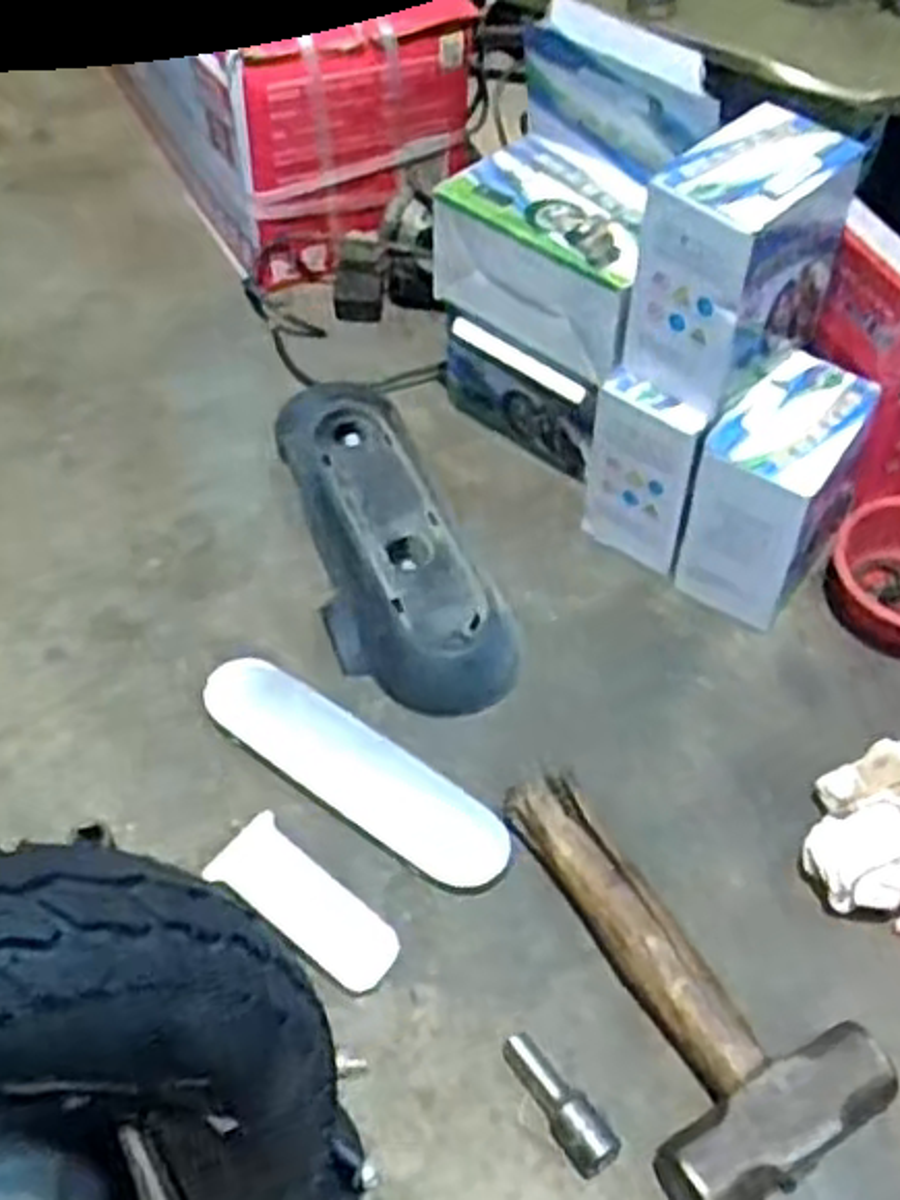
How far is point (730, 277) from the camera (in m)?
0.735
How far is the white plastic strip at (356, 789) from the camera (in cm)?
75.1
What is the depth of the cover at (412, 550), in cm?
85.8
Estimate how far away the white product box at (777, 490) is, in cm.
84.6
